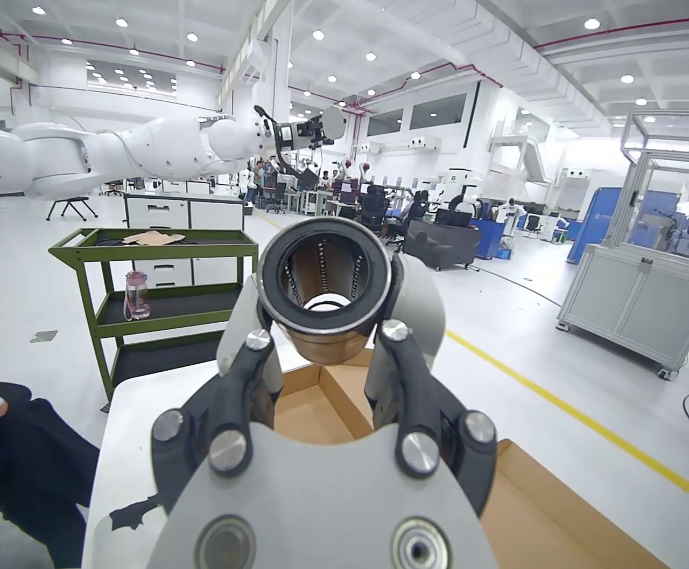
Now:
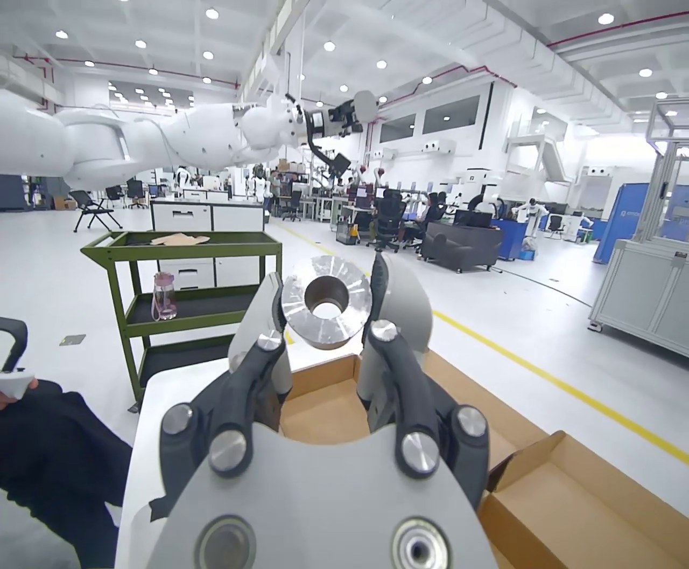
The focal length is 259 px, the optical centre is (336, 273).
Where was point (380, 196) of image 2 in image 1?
[364, 192]
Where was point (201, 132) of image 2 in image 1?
[165, 144]
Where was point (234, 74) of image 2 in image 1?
[219, 57]
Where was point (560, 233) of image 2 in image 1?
[537, 233]
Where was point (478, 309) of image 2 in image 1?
[455, 307]
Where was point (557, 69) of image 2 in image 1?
[543, 71]
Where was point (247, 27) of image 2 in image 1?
[233, 11]
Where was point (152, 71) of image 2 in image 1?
[132, 51]
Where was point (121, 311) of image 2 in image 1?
[91, 312]
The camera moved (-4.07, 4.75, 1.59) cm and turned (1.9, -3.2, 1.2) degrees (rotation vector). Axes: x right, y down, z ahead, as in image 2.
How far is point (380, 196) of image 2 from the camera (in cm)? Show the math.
Same point in image 1: (364, 192)
Lens distortion: small
With the camera's turn undone = (364, 192) rotated by (-1.9, 3.2, -1.2) degrees = (377, 200)
Disparity in y = 200 - 196 = 4 px, too small to triangulate
Depth ≈ 471.5 cm
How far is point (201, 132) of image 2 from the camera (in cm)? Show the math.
Same point in image 1: (165, 144)
Lens distortion: small
With the camera's turn undone = (165, 144) rotated by (-1.9, 3.2, -1.2) degrees = (185, 162)
Disparity in y = 162 - 132 = 30 px
Pixels from centre = 162 - 273 = -111 px
Depth = (focal length * move down - pixels from centre * move ahead) / disparity = (259 * 4.75 - (-111) * 1.59) / 30 = (1230.25 - (-176.49)) / 30 = 1406.74 / 30 = 46.9 cm
